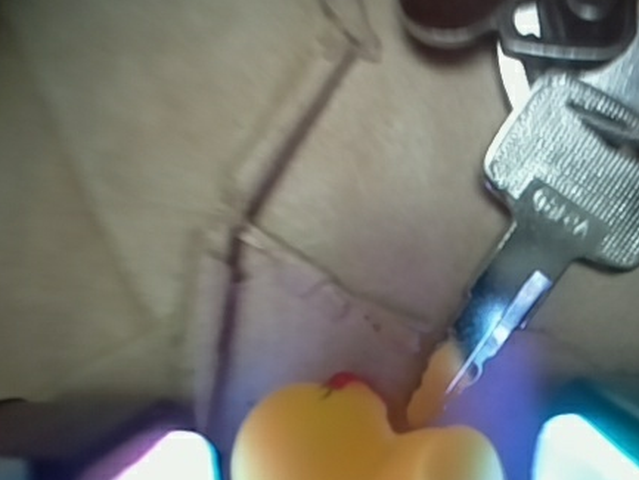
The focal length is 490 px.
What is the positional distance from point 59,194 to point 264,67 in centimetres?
4.5

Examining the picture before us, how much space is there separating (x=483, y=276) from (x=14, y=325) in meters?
0.087

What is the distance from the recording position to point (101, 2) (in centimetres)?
8.9

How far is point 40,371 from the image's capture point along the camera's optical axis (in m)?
0.092

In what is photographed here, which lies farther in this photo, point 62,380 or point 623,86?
point 62,380

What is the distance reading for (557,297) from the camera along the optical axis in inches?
2.85

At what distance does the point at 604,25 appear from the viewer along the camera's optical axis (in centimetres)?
6.9

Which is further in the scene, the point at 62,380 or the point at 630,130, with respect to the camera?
the point at 62,380

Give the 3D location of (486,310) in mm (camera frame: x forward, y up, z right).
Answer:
(74, -11, 26)

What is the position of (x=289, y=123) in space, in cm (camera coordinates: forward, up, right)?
(8.2, 1.9, -0.5)

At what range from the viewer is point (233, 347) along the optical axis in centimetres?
8.4

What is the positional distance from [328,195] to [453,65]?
0.094 feet

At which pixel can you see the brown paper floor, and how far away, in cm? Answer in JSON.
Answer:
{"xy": [95, 146], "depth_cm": 9.0}

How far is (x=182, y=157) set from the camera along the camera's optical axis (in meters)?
0.086

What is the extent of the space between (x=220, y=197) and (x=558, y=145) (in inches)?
2.16

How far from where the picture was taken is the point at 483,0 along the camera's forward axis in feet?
0.238

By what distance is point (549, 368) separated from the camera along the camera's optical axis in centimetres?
7.3
